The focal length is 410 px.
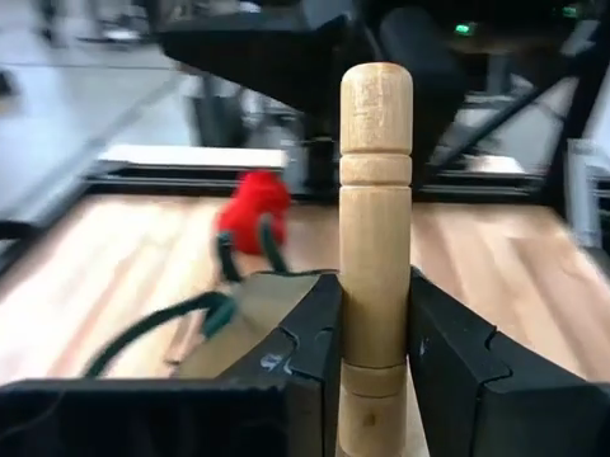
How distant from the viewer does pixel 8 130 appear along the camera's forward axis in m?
3.40

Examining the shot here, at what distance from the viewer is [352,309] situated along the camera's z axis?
9.5 cm

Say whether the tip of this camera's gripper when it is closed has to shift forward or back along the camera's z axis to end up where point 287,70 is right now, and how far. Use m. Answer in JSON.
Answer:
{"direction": "forward", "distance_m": 0.073}

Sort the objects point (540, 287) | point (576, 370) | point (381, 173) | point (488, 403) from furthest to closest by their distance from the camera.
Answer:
point (540, 287), point (576, 370), point (381, 173), point (488, 403)

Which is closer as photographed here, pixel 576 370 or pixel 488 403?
pixel 488 403

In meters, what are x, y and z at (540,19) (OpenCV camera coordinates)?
(0.124, -0.110, 0.207)

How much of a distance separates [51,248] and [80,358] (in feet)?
0.71

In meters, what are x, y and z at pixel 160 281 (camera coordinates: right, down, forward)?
(-0.173, 0.064, 0.508)

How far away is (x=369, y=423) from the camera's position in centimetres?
9.8

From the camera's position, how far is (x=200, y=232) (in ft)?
1.94

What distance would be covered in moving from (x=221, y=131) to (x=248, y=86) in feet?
5.95

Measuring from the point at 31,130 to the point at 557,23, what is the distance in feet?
13.09

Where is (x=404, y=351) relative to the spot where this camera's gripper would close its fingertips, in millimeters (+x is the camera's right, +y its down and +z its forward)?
(6, 10, -11)

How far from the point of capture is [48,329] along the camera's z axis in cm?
45.0

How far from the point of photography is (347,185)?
0.10 m

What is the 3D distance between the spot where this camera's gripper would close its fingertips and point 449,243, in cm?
48.7

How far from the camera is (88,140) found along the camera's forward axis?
3.23 m

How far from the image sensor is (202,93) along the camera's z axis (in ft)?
5.82

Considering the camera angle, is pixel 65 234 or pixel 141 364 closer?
pixel 141 364

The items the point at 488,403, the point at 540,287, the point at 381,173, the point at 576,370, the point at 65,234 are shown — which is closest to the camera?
the point at 488,403

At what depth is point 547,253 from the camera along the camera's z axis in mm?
537

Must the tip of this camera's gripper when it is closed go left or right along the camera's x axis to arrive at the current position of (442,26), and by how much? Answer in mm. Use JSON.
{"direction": "right", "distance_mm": 50}

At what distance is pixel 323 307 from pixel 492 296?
1.474 feet

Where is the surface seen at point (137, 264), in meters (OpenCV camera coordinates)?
(-0.210, 0.046, 0.535)

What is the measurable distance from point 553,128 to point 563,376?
0.65 metres

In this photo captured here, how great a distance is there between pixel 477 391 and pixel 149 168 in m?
0.74

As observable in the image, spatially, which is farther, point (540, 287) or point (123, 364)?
point (540, 287)
